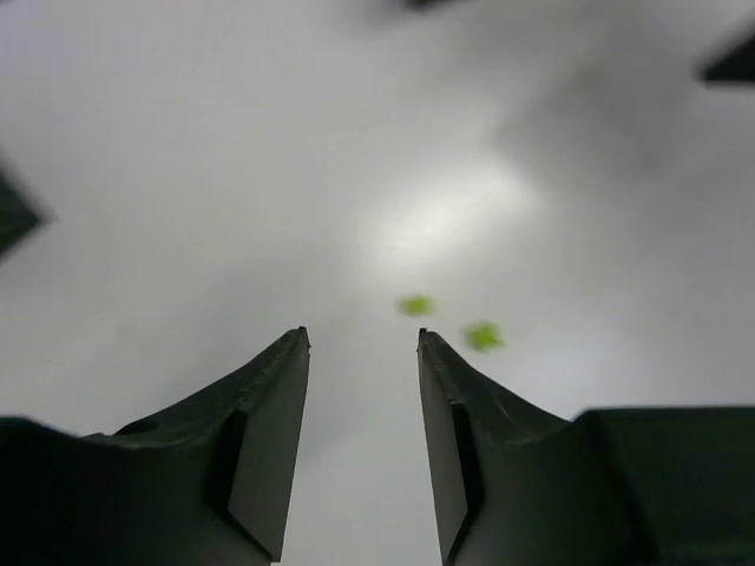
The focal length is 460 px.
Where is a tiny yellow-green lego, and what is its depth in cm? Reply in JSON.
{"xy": [484, 335], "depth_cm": 32.2}
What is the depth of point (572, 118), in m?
0.322
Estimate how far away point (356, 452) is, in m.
0.318
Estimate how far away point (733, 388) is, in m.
0.339
